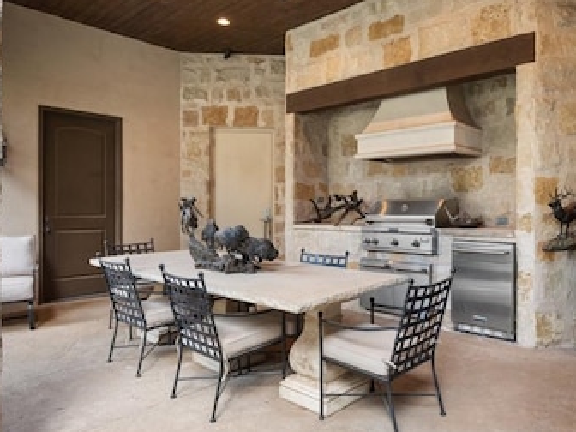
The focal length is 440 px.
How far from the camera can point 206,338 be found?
232 cm

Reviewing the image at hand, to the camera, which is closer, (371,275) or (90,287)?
(371,275)

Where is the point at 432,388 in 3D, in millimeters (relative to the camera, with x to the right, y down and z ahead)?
(876, 1031, 2517)

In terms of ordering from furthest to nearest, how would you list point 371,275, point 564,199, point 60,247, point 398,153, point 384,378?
point 60,247 → point 398,153 → point 564,199 → point 371,275 → point 384,378

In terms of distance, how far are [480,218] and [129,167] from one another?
4266 millimetres

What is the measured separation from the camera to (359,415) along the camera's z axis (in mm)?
2234

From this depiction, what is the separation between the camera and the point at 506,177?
4.12 m

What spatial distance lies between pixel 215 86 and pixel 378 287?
15.2 feet

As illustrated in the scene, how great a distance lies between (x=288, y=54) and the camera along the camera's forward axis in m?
5.28

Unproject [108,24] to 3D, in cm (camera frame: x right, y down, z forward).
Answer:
(-203, -222, 540)

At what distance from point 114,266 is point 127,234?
9.52ft

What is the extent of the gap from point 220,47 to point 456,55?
11.0ft

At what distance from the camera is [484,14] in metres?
3.53

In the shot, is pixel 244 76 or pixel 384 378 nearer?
pixel 384 378

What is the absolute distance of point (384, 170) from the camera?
5.17 m

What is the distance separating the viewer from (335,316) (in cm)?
254

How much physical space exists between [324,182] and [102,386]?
3.62m

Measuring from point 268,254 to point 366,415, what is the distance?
1.09 m

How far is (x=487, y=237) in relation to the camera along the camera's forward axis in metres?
3.46

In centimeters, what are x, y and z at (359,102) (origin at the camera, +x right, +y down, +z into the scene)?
(79, -122, 464)

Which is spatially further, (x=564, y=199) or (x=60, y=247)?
(x=60, y=247)

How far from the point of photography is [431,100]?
417cm

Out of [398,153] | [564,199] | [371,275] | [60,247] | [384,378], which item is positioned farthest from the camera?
[60,247]
